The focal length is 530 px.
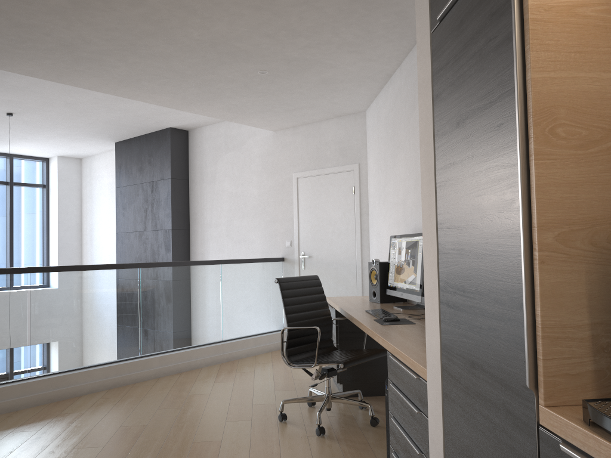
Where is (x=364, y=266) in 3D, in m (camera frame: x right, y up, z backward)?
(0.65, -0.42, -5.80)

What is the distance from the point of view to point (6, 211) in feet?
30.7

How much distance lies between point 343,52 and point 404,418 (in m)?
2.85

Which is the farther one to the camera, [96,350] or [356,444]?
[96,350]

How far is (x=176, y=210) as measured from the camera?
765cm

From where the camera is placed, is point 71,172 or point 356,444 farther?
point 71,172

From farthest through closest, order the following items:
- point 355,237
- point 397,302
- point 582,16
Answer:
point 355,237 → point 397,302 → point 582,16

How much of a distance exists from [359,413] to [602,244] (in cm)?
299

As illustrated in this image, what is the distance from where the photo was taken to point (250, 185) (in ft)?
22.9

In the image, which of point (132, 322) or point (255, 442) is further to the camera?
point (132, 322)

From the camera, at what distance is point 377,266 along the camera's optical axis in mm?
4217

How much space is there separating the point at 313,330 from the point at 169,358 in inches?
78.0

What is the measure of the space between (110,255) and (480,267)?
8.74 meters

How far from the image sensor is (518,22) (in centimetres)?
116

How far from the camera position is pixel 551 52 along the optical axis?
1.13 meters

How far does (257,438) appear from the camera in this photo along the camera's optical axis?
3.36m

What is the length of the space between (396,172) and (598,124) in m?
3.45

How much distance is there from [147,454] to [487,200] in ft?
8.74

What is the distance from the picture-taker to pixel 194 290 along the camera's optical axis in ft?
18.2

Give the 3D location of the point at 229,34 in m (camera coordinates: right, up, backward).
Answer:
(-0.53, 1.36, -3.68)

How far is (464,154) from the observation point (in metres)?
1.50

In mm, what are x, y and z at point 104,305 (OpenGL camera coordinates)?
(-1812, -685, -4762)

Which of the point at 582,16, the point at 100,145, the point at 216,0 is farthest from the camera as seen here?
the point at 100,145
